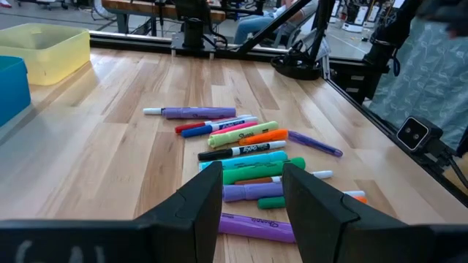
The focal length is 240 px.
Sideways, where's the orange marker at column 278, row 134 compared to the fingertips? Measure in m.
That's 0.059 metres right.
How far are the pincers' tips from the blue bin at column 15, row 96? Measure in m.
approx 0.418 metres
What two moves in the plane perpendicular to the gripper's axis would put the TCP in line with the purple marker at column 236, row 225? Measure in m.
It's 0.009 metres left and 0.106 metres down in the gripper's frame.
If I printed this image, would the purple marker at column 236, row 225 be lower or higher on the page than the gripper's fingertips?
In the image, the purple marker at column 236, row 225 appears lower than the gripper's fingertips.
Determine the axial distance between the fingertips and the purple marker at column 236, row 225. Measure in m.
About 0.088 metres.
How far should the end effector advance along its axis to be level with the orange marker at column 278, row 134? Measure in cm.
Roughly 26.3 centimetres.
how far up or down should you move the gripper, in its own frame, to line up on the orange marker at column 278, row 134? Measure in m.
In the gripper's frame, the vertical correction needed to align with the orange marker at column 278, row 134 is 0.076 metres down.
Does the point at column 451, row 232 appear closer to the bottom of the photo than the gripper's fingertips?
Yes.
